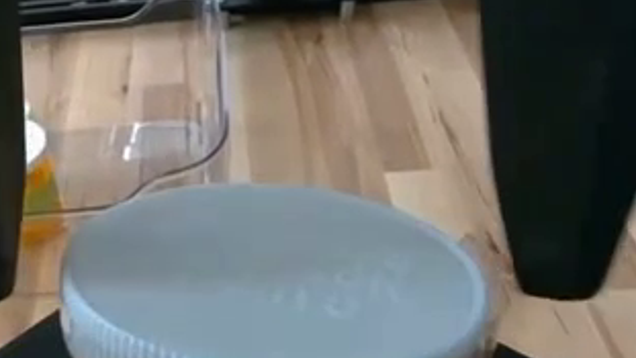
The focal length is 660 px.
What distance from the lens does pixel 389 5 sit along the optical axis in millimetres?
595

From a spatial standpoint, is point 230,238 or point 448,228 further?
point 448,228

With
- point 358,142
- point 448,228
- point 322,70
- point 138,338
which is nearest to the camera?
point 138,338

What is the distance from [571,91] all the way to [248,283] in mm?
40

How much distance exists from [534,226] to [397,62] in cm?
46.7

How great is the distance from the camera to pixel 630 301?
1.302 feet

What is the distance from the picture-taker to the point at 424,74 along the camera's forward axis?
1.744 feet

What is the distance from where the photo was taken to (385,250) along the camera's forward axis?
84 millimetres

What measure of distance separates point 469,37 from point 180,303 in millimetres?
529

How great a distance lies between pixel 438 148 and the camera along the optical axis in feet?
1.564

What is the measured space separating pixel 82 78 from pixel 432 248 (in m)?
0.486

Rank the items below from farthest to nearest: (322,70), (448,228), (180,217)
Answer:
(322,70) → (448,228) → (180,217)

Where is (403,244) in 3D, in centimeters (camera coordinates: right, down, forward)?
(1.0, 0.8, 8.6)

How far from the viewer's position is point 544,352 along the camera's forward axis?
1.216ft

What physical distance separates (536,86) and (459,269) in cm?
2.2

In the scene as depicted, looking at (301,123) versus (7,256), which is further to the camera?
(301,123)

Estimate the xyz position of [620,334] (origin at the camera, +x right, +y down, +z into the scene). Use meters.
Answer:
(0.156, 0.083, 0.382)

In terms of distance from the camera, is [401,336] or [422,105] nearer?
[401,336]

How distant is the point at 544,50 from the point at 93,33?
54.2cm

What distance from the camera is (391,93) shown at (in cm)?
51.5

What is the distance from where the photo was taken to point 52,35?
556mm

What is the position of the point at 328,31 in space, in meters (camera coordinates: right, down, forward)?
(0.006, -0.122, 0.567)

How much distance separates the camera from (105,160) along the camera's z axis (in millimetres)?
455
